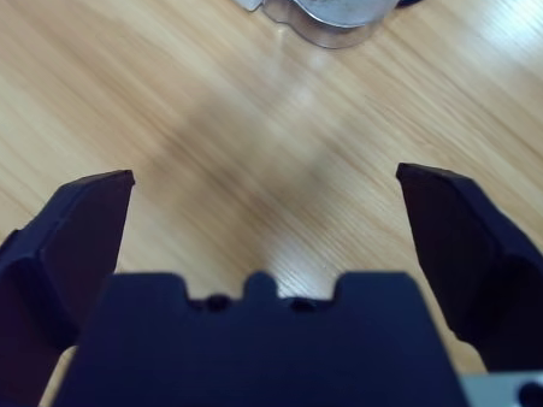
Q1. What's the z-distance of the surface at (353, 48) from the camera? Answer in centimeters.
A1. about 22.5 cm

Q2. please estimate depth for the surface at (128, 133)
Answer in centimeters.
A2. about 21.2 cm

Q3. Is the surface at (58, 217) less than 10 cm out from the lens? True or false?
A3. true

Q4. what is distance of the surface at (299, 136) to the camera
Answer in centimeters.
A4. about 22.0 cm

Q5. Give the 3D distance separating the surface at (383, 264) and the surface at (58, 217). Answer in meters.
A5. about 0.185 m

